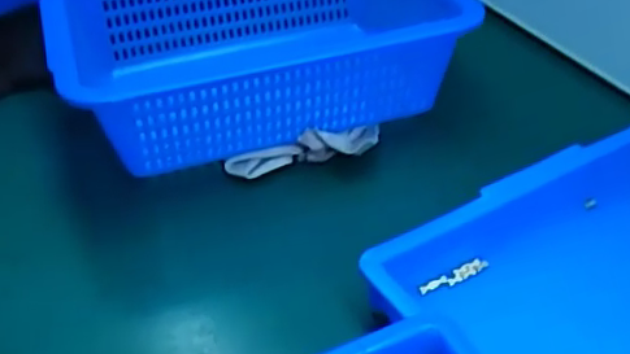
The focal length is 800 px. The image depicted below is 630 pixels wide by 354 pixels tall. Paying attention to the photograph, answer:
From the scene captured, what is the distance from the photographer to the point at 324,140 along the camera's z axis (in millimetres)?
589

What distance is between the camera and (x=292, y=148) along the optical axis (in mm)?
602

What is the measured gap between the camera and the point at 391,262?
47.9 centimetres

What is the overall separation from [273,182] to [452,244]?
0.168 metres

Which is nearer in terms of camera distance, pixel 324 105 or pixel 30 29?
pixel 324 105

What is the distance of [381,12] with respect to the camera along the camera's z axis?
74.4cm

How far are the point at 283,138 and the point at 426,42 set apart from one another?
0.416 feet

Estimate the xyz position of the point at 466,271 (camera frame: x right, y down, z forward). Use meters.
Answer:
(0.098, 0.061, 0.514)

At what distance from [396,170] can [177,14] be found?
9.94 inches

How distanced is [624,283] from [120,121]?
392 millimetres

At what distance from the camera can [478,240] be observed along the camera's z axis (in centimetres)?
51.6

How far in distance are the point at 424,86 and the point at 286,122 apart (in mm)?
107

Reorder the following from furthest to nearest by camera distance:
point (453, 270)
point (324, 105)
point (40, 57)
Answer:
1. point (40, 57)
2. point (324, 105)
3. point (453, 270)

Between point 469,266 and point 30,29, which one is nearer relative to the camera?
point 469,266

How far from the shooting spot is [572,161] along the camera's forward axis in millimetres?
538

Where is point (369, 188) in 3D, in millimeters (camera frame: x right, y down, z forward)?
(42, 9, 617)

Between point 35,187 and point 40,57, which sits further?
point 40,57

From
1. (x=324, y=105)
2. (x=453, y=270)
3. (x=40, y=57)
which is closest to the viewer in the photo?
(x=453, y=270)

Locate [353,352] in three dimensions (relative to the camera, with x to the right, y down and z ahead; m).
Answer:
(0.020, 0.088, 0.405)

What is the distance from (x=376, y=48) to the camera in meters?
0.548

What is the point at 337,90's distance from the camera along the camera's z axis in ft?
1.881

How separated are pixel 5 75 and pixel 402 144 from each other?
1.134 ft

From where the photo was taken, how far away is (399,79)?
582 mm
